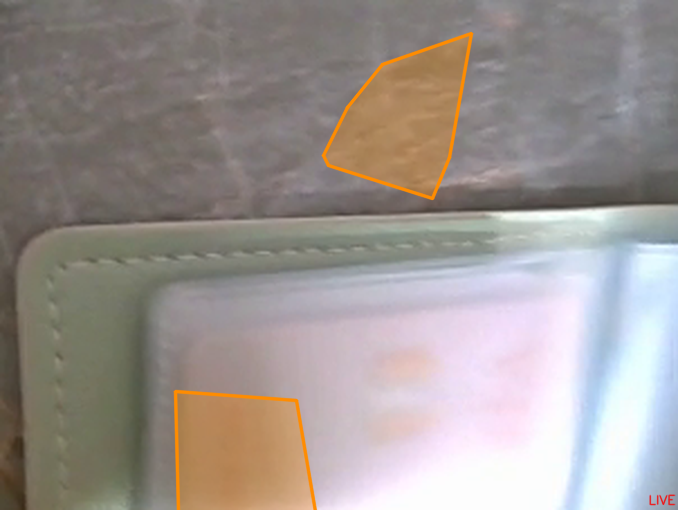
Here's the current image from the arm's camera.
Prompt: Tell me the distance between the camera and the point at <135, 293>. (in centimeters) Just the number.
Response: 9.6

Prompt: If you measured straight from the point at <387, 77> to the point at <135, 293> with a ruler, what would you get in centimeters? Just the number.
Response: 3.8

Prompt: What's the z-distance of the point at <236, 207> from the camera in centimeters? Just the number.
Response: 9.9

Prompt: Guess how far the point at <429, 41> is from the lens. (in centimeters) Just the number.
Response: 10.6

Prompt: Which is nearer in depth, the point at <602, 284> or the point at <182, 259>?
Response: point at <182, 259>

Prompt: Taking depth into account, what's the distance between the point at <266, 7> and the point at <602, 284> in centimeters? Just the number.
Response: 5.9

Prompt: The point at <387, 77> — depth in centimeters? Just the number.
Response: 10.4

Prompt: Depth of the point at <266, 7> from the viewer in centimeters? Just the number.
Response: 9.5

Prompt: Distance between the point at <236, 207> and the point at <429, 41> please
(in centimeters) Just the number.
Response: 3.0

